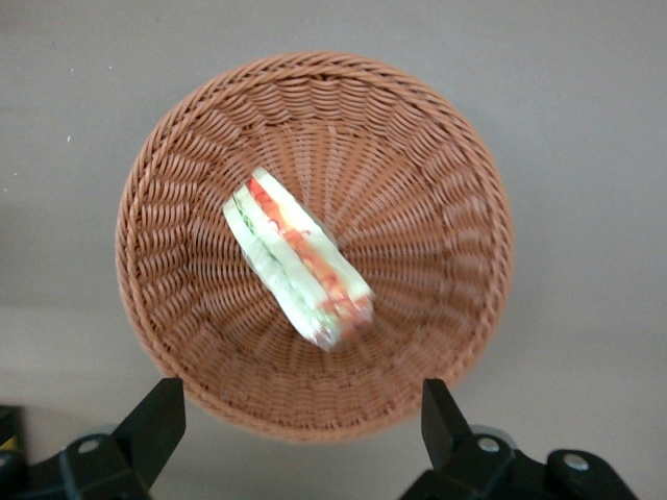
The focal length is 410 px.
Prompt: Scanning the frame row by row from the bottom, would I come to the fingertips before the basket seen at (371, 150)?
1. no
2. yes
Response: 2

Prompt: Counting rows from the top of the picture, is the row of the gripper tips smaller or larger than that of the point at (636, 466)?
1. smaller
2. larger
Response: 1

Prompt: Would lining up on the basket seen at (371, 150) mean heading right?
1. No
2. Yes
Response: 2

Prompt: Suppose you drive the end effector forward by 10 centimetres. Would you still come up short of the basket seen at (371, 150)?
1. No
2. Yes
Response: 2

